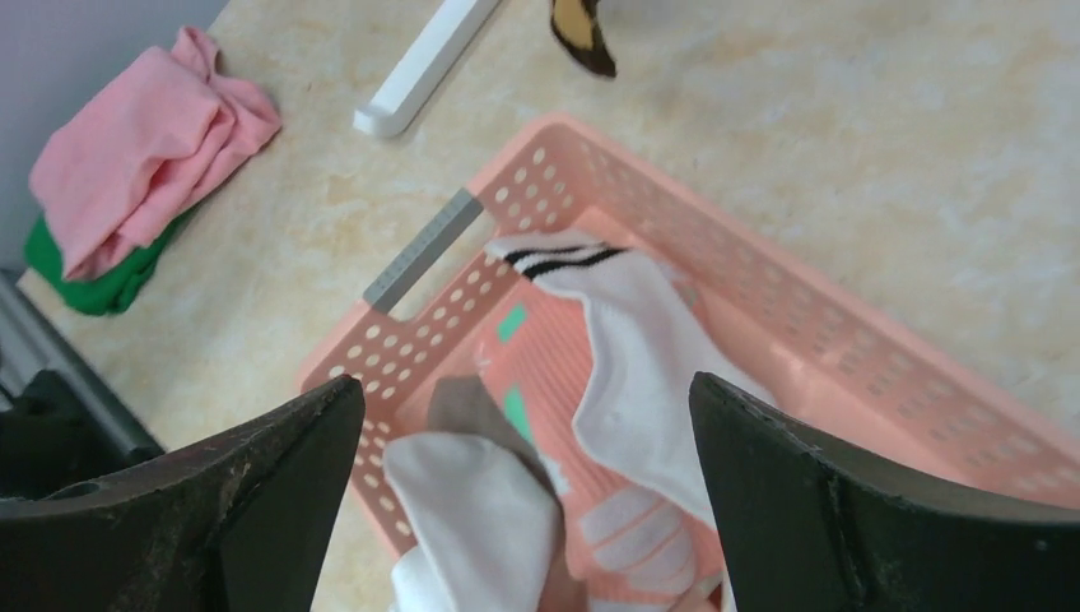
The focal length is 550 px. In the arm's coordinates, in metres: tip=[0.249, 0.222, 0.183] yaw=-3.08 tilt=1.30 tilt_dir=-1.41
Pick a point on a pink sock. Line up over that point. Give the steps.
Pink sock: pixel (642, 548)
Spot straight below the gripper: (612, 450)
Error right in the picture ~ 0.008 m
Error up in the picture ~ -0.041 m
Picture right, in the arm's axes = (cos(yaw), sin(yaw)) = (cos(-3.08), sin(-3.08)) = (-0.998, -0.062)
Picture up, in the arm's axes = (-sin(yaw), cos(yaw)) = (0.062, -0.998)
Move = error right * picture right + error up * picture up = 0.008 * (-0.998, -0.062) + (-0.041) * (0.062, -0.998) = (-0.011, 0.040) m
Target = tip + move = (0.249, 0.222) + (-0.011, 0.040) = (0.238, 0.262) m
Distance to move = sqrt((-0.011)**2 + 0.040**2) = 0.041 m
Lined up before moving (within 0.02 m)? 0.041 >= 0.02, so no
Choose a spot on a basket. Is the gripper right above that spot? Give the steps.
Basket: pixel (856, 376)
Spot straight below the gripper: (612, 450)
Error right in the picture ~ 0.108 m
Error up in the picture ~ 0.031 m
Picture right, in the arm's axes = (cos(yaw), sin(yaw)) = (cos(-3.08), sin(-3.08)) = (-0.998, -0.062)
Picture up, in the arm's axes = (-sin(yaw), cos(yaw)) = (0.062, -0.998)
Move = error right * picture right + error up * picture up = 0.108 * (-0.998, -0.062) + 0.031 * (0.062, -0.998) = (-0.106, -0.038) m
Target = tip + move = (0.249, 0.222) + (-0.106, -0.038) = (0.143, 0.184) m
Distance to move = sqrt((-0.106)**2 + (-0.038)**2) = 0.113 m
Lined up (within 0.02 m)? 0.113 >= 0.02, so no
